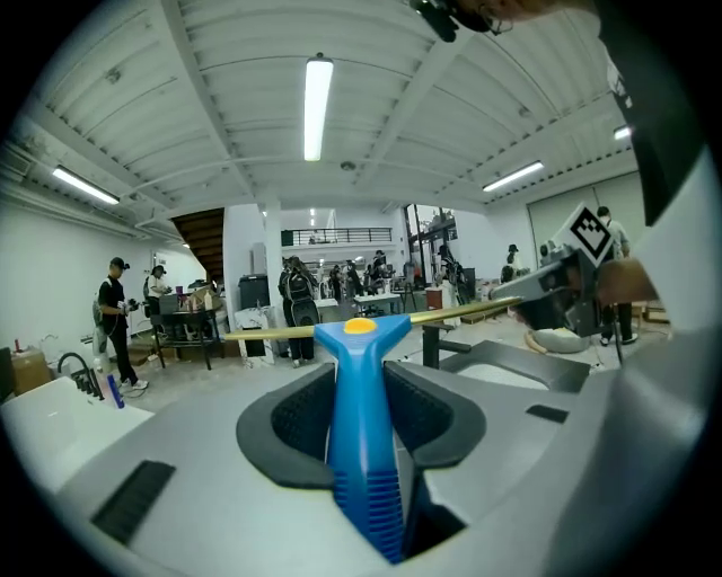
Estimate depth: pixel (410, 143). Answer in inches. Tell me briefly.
The range from the camera to pixel (410, 143) is 73.2 inches.

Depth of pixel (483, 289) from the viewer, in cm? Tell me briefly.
From the lens, pixel (483, 289) is about 362.5 centimeters away.

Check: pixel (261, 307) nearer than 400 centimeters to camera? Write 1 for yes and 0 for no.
1

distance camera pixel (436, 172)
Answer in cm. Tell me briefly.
Looking through the camera, pixel (436, 172) is about 235.4 centimeters away.

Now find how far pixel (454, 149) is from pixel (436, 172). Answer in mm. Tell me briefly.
In the real scene, pixel (436, 172) and pixel (454, 149) are separated by 498 millimeters, point to point.

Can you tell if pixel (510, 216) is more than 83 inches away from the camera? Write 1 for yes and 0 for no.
1

